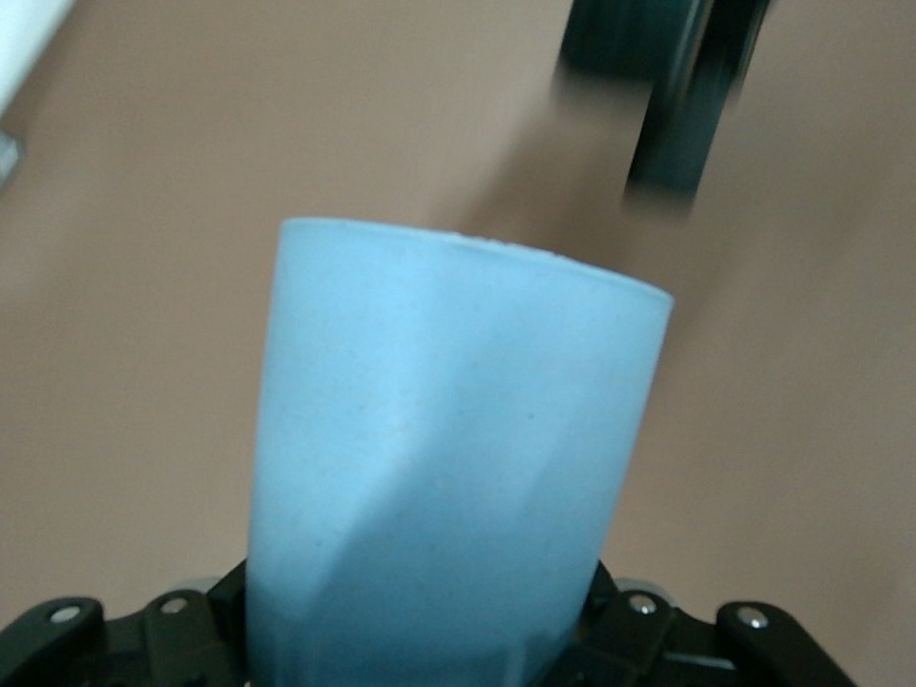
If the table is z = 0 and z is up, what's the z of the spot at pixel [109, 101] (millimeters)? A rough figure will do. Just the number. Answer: 0
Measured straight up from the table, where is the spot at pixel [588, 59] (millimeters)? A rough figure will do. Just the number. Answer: 241
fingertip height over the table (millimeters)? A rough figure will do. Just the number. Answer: 292
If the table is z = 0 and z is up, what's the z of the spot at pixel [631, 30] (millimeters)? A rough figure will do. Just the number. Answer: 249
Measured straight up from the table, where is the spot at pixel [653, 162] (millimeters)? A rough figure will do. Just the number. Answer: 224
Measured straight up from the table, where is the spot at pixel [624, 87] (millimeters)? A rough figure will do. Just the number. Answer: 240
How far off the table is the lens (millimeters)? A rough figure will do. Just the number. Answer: 459
